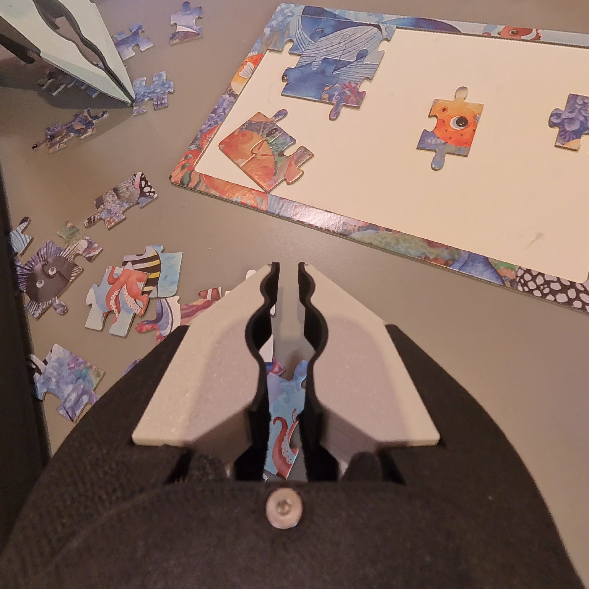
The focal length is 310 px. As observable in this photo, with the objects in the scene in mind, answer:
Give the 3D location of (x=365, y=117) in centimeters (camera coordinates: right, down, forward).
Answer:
(5.4, -13.6, 23.9)

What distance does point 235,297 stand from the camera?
0.349ft

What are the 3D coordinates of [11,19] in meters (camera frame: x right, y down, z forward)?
(-0.207, -0.200, 0.221)

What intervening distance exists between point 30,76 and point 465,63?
1.379 ft

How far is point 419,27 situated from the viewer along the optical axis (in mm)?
262

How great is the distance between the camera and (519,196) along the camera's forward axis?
200 mm

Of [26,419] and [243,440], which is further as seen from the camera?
[26,419]

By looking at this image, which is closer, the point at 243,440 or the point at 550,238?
the point at 243,440

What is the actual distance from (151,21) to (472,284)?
40.2 centimetres

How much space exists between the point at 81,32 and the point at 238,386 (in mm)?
324

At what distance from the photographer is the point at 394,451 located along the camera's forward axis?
0.204 ft

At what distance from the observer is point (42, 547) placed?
4.7cm

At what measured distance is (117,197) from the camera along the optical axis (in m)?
0.25

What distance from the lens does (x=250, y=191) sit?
23.2 cm

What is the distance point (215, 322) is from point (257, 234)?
0.14m

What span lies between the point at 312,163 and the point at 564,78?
18.7 cm

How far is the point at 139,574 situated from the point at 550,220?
248 millimetres

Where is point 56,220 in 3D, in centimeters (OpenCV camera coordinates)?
(-19.6, -6.1, 24.9)

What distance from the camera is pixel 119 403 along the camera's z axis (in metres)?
0.07

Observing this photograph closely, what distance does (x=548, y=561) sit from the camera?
0.158 ft
